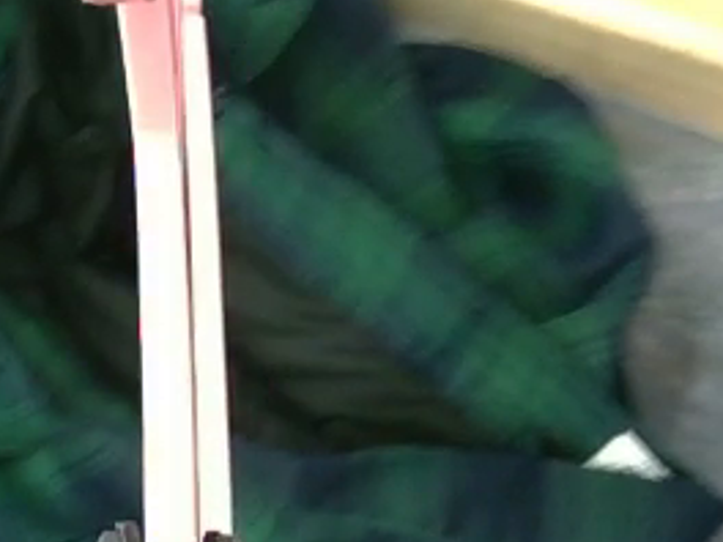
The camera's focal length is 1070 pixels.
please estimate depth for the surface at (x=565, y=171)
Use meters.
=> 0.484
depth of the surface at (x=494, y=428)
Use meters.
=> 0.430
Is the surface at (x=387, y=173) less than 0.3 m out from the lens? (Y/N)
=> N
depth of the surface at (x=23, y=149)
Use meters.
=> 0.429
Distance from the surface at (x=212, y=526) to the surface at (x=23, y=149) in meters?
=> 0.323
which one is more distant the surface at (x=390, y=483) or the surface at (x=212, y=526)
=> surface at (x=390, y=483)
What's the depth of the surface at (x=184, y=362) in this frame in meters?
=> 0.144
